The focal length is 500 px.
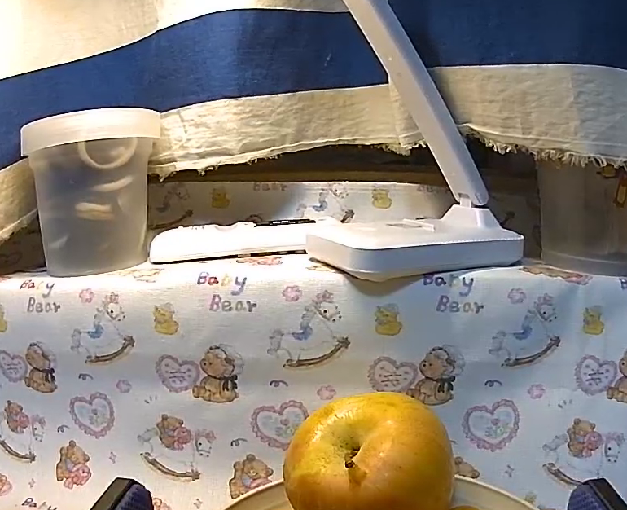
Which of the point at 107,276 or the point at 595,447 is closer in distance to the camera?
the point at 595,447

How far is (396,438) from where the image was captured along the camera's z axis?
0.21 meters

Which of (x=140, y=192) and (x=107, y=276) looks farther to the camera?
(x=140, y=192)

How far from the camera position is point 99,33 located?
0.35m

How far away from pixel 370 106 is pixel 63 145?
228 mm

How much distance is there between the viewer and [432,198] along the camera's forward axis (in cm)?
38.8

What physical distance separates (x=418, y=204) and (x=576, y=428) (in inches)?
8.14

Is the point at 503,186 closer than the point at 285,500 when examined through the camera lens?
No

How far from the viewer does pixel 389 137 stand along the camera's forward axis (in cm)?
37.9

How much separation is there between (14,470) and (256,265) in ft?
0.79

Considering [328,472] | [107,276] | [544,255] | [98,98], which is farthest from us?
[98,98]

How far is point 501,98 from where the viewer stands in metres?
0.27

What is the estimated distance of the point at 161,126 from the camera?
35.5 centimetres

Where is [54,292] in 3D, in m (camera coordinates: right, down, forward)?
(-0.170, 0.018, 0.296)

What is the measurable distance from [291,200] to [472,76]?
0.18 m

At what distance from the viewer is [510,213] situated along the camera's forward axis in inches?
13.49

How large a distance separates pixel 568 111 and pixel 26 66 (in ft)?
1.20

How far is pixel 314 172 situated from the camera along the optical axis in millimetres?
413

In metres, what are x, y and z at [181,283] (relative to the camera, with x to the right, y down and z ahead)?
(-0.079, 0.016, 0.292)

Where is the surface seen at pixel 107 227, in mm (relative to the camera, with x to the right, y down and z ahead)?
(-137, -22, 315)

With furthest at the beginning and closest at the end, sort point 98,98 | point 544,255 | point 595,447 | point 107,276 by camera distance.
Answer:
point 98,98 → point 544,255 → point 107,276 → point 595,447

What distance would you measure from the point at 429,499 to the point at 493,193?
227 millimetres

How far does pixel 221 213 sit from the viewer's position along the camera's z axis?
404mm
